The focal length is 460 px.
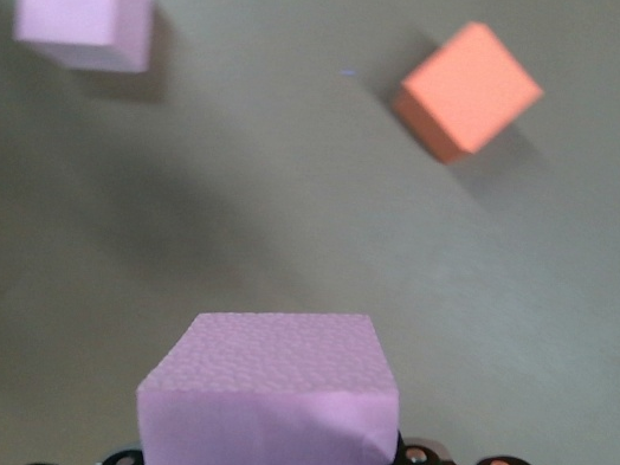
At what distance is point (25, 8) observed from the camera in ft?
0.984

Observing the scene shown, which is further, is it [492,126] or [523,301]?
[523,301]

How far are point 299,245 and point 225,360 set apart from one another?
244 millimetres

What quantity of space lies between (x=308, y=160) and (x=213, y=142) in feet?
0.248

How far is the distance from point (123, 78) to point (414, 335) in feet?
1.004

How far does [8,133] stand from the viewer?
0.367 metres

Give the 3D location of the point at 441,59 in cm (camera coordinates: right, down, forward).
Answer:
(8.3, -10.9, 29.0)

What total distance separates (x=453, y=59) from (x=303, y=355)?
23.9 cm

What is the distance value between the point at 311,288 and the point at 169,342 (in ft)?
0.403

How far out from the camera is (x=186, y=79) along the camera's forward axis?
1.183ft

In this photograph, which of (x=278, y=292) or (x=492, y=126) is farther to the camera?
(x=278, y=292)

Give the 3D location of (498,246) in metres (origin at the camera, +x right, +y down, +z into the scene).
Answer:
(0.147, 0.011, 0.354)

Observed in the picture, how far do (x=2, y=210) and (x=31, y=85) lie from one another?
10.2 cm

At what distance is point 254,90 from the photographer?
1.176 ft

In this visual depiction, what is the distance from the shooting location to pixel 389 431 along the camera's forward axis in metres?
0.102

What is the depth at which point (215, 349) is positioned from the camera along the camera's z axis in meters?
0.125

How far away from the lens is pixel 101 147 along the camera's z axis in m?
0.364

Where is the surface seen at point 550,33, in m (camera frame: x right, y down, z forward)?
(0.183, -0.151, 0.348)

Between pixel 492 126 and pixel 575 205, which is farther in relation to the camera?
pixel 575 205

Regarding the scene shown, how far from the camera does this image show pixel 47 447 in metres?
0.373

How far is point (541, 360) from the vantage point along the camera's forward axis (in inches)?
13.95
